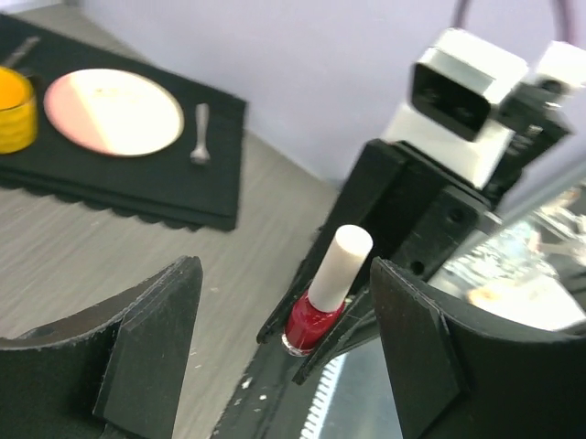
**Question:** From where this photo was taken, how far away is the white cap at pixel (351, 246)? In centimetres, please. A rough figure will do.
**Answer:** It's 13 cm away.

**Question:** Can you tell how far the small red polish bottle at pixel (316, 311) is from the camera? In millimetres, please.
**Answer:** 162 mm or so.

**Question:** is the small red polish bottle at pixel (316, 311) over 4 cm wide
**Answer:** no

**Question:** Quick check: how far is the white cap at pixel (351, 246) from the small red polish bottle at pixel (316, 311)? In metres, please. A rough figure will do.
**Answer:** Straight line: 0.04 m.

